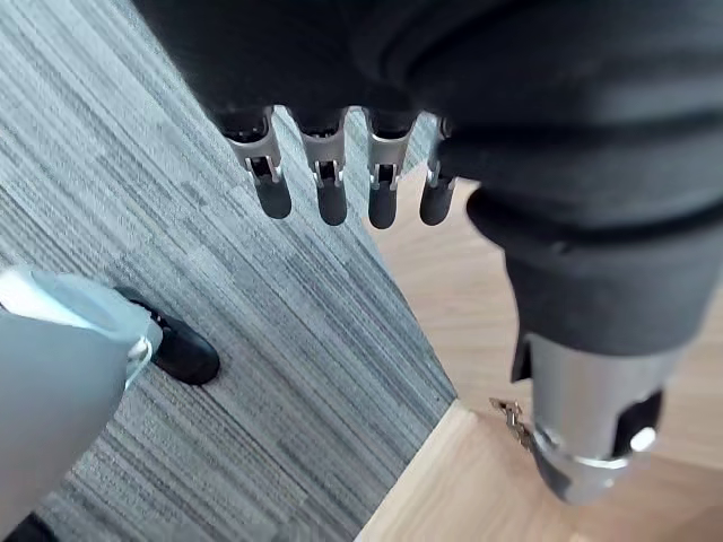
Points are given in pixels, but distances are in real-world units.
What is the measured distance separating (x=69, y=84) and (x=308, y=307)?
48.2 cm

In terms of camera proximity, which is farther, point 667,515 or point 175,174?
point 175,174

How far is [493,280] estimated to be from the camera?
0.43 m

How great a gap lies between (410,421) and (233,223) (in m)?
0.48

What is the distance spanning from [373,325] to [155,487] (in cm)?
40.2

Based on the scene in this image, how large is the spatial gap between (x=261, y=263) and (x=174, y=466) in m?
0.32

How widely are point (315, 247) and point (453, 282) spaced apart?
0.867 ft

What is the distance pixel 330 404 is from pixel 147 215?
41.8 cm

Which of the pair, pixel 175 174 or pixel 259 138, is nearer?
pixel 259 138

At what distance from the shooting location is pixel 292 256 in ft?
1.98

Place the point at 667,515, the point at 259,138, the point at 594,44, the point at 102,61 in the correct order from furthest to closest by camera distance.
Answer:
1. the point at 102,61
2. the point at 667,515
3. the point at 259,138
4. the point at 594,44

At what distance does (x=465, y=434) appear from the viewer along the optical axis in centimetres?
62.6

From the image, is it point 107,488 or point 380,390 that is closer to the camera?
point 107,488

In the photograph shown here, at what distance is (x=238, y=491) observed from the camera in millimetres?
513

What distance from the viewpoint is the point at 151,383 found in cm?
48.8

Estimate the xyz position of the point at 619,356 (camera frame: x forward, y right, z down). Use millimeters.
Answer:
(48, 34, 10)

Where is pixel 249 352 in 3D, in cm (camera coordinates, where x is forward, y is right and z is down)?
(54.9, -19.9, 11.4)

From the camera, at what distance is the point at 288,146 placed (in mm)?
631

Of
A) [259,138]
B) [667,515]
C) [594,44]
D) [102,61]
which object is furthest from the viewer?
[102,61]

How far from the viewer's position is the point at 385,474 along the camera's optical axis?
2.022 feet

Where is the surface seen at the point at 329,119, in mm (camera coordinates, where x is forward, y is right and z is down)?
(108, -14, -51)

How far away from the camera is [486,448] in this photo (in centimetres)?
63.4

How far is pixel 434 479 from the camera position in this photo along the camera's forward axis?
58.9 centimetres
